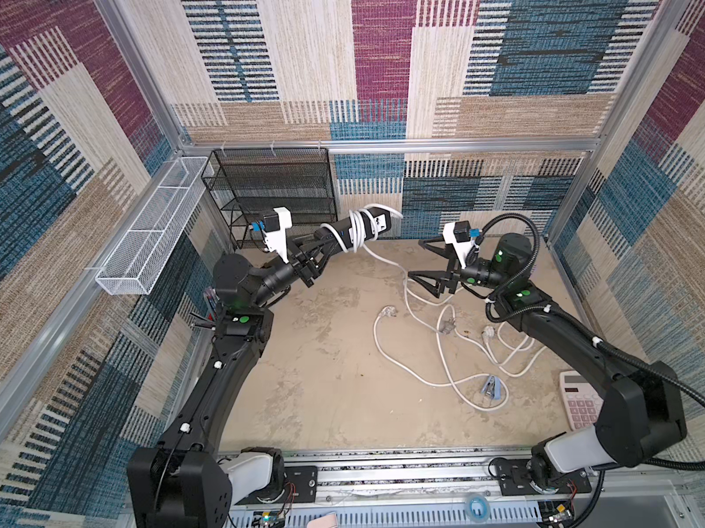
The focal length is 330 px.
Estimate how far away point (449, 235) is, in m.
0.625
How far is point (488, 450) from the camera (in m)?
0.824
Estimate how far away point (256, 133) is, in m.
0.938
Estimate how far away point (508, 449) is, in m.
0.821
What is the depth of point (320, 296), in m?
1.081
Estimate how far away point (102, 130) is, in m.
0.696
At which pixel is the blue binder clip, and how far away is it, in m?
(492, 387), 0.865 m
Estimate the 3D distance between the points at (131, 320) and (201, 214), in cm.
43.7
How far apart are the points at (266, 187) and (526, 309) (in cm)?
86.8
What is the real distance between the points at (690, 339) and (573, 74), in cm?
67.3
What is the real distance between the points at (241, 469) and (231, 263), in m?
0.336
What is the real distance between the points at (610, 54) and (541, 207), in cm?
47.1
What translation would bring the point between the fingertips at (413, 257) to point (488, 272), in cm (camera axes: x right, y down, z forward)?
14.6, 3.3, -4.5
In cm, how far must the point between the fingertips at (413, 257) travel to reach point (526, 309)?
24.5
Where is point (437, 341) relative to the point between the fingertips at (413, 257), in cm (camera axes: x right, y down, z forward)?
8.6, 22.3, 20.8
